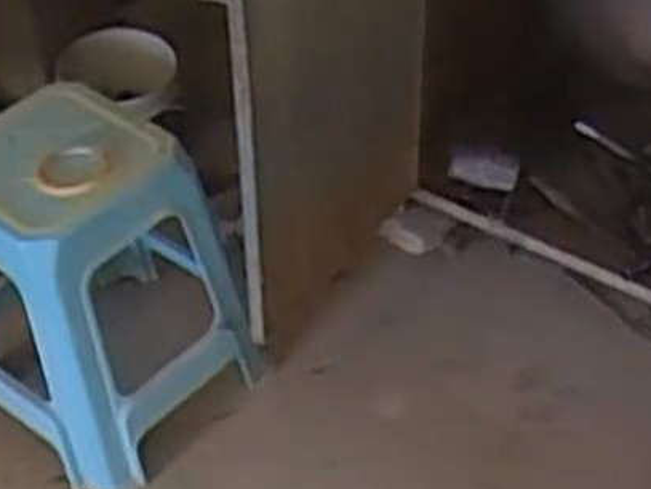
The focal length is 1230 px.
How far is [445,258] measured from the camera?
2.180 m

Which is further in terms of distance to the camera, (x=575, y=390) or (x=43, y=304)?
(x=575, y=390)

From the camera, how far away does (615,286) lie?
2.063 metres

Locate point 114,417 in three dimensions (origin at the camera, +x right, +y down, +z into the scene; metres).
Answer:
(-0.303, 0.250, 1.789)

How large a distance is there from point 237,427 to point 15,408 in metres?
0.341

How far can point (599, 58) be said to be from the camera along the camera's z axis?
229.4 cm

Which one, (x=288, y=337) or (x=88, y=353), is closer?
(x=88, y=353)

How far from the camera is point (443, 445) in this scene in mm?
1942

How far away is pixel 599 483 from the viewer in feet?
6.041

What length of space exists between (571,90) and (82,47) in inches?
34.89

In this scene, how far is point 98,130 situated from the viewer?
5.734 feet

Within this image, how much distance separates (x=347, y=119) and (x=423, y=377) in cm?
44.4

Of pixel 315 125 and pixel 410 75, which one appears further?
pixel 410 75

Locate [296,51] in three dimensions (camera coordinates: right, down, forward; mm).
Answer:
(-39, -267, 1739)

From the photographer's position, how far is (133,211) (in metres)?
1.680

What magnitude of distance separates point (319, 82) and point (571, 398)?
2.145ft

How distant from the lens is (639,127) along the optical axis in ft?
7.254

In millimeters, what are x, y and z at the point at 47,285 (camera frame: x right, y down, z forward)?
(-374, 56, 1692)

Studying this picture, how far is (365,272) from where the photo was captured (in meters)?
2.123

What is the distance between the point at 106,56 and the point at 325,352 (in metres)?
0.695

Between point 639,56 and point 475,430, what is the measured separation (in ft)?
2.667
